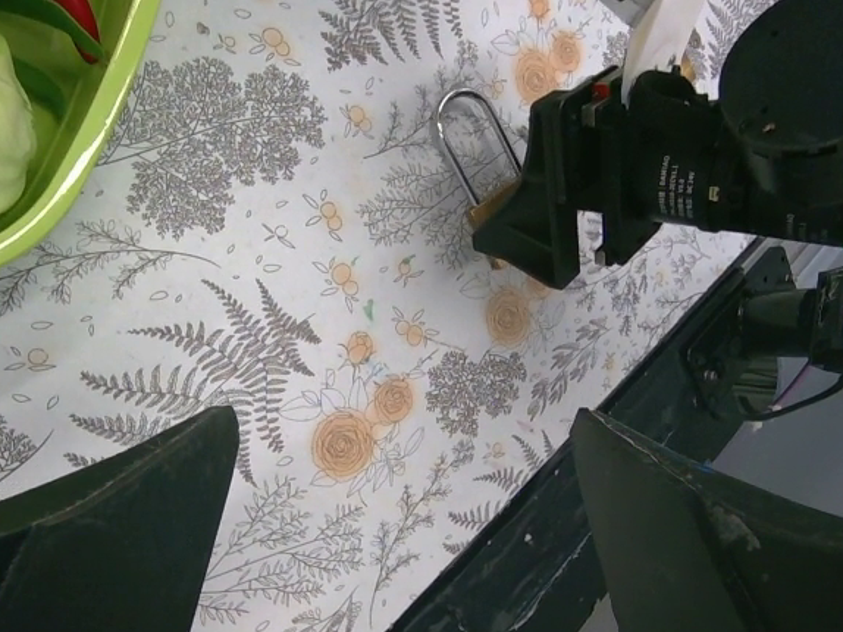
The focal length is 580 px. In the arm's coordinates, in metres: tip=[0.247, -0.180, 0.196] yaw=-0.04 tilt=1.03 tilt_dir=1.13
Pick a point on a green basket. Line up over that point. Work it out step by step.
Green basket: pixel (71, 141)
Where the gripper would land: (222, 397)
Error right in the picture ≈ -0.074 m
Error up in the picture ≈ 0.092 m
Picture right, in the arm's axes = (cos(yaw), sin(yaw)) = (cos(-0.04), sin(-0.04)) = (0.999, -0.040)
Picture up, in the arm's axes = (-sin(yaw), cos(yaw)) = (0.040, 0.999)
Move = error right × picture right + error up × picture up = -0.074 × (0.999, -0.040) + 0.092 × (0.040, 0.999) = (-0.070, 0.095) m
Target = tip + move = (0.247, -0.180) + (-0.070, 0.095) = (0.177, -0.085) m
Length of the move = √((-0.070)² + 0.095²) = 0.118 m
Lined up before the move (within 0.02 m)? 0.118 ≥ 0.02, so no
